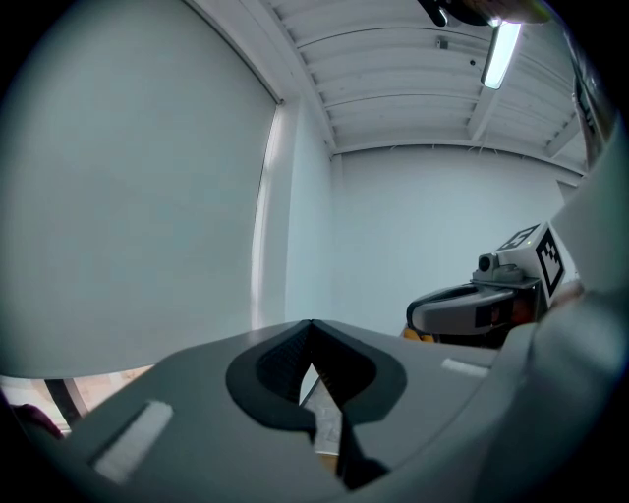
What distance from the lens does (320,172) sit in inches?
52.77

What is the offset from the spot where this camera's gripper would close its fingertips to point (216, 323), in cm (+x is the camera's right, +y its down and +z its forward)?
(-41.2, 25.4, 40.3)

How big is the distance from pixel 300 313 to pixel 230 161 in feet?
2.988

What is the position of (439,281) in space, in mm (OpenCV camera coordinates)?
(1322, 336, 1276)

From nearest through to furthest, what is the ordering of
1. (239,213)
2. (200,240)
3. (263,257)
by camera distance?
(200,240), (239,213), (263,257)

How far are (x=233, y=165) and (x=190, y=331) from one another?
0.753m

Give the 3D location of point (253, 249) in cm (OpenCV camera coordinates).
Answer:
(-32.9, -0.4, 76.3)

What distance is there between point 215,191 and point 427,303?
74.9 centimetres

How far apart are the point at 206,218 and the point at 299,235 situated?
493 mm

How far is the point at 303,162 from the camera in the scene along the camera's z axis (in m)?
0.941

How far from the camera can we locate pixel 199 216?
0.480m

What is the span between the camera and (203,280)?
48.9 cm

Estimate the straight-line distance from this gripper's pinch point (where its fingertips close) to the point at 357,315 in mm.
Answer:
1626

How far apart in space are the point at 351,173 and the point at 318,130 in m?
0.641

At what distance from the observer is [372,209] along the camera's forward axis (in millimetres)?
1572

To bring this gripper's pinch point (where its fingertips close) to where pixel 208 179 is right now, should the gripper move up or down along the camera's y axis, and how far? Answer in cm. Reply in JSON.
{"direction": "up", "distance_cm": 34.9}

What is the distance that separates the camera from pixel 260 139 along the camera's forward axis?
31.99 inches

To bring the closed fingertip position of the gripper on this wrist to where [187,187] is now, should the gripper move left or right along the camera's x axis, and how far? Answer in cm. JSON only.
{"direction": "left", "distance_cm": 47.6}

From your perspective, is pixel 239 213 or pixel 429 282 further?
pixel 429 282

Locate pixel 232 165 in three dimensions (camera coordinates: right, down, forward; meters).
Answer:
(-0.405, -0.418, 0.624)

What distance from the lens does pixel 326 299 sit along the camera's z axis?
1.370m

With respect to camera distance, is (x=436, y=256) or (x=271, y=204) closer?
(x=271, y=204)

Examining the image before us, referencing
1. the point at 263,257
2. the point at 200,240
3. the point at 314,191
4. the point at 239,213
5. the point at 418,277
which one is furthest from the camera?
the point at 418,277

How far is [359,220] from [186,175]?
1.543 meters

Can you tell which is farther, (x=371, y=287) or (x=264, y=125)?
(x=371, y=287)

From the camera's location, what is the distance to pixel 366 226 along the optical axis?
1.578m

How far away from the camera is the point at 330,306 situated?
4.903ft
